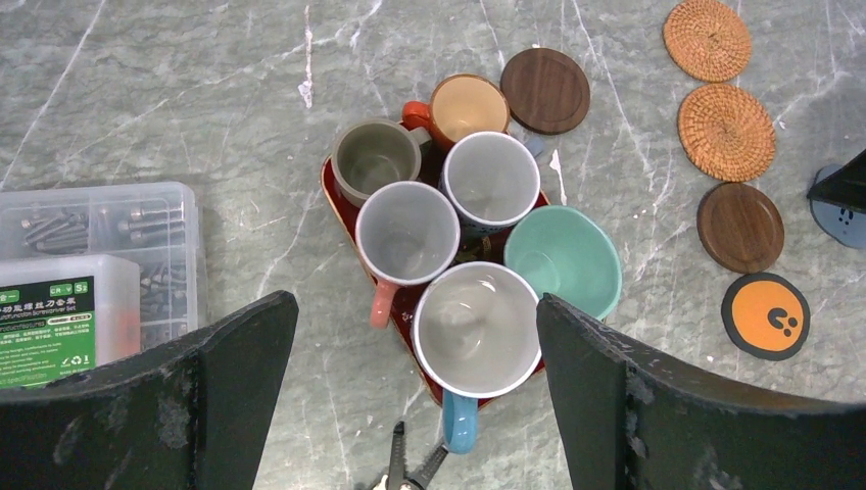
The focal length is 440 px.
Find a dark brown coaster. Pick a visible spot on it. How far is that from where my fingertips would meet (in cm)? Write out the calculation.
Where the fingertips would meet: pixel (413, 299), depth ≈ 14.9 cm
Dark brown coaster: pixel (542, 84), depth ≈ 42.3 cm
Ahead = object depth - fingertip depth = 42.3 - 14.9 = 27.4 cm
Right of the fingertips ≈ 11.3 cm
Down from the fingertips ≈ -17.5 cm
Distance = sqrt(ahead^2 + right^2 + down^2) = sqrt(27.4^2 + 11.3^2 + (-17.5)^2) = 34.4 cm
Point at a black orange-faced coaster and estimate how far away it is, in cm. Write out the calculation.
Location: (765, 306)
Opposite edges: (725, 295), (807, 336)
Apparent span = sqrt((807 - 725)^2 + (336 - 295)^2) = 92 px
Actual span ≈ 9.0 cm
Depth = focal length * actual span / apparent span = 440 * 9.0 / 92 = 43.0 cm
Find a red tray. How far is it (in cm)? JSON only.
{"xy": [485, 249], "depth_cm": 38.4}
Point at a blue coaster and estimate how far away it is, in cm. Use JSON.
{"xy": [839, 222], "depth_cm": 44.5}
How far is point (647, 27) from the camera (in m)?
0.46
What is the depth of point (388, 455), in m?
0.34
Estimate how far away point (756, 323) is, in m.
0.41
